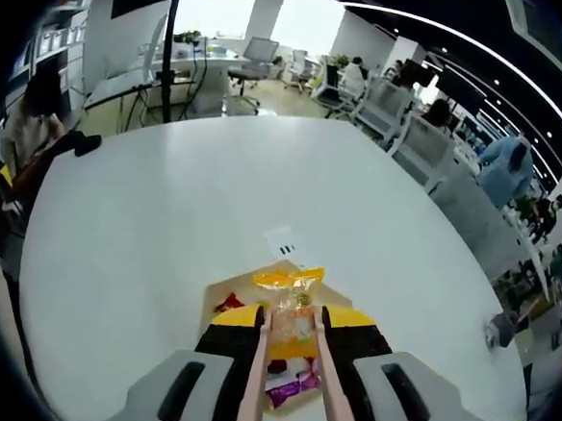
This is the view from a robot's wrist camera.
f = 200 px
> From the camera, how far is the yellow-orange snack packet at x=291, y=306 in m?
0.12 m
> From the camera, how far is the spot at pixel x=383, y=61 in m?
4.34 m
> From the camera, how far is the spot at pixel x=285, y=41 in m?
3.45 m
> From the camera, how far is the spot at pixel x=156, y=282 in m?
0.24 m
